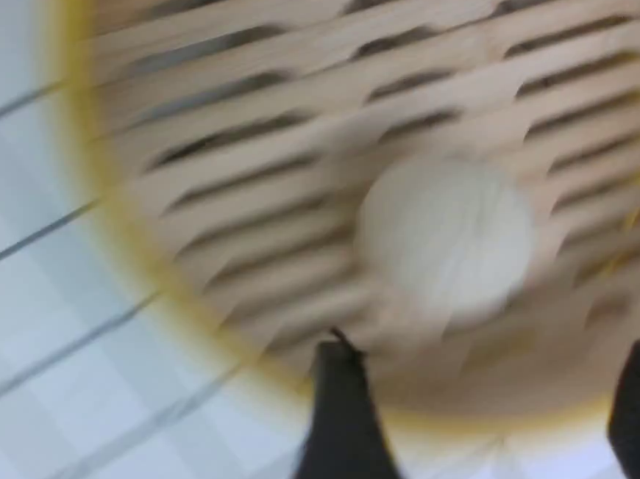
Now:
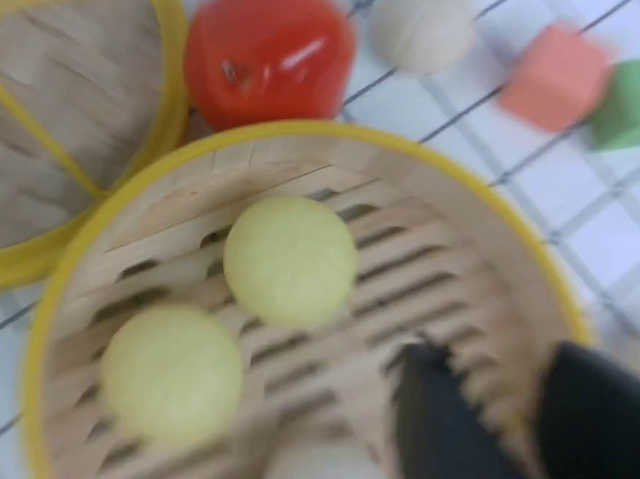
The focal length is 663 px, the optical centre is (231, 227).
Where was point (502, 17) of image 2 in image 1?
out of view
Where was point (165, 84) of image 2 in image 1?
out of view
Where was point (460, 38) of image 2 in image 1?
out of view
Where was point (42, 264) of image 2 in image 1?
out of view
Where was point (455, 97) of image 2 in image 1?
out of view
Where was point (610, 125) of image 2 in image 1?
out of view
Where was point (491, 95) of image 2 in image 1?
out of view
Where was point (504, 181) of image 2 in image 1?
out of view
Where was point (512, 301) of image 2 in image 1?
out of view
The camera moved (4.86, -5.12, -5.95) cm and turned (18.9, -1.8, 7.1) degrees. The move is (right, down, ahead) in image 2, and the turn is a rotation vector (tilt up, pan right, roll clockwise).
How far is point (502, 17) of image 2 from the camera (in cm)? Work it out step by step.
Match in image 1: out of view, so can't triangulate
Estimated depth ≈ 40.1 cm
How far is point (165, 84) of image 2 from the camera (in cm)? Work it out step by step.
Match in image 1: out of view, so can't triangulate
Estimated depth ≈ 32.1 cm
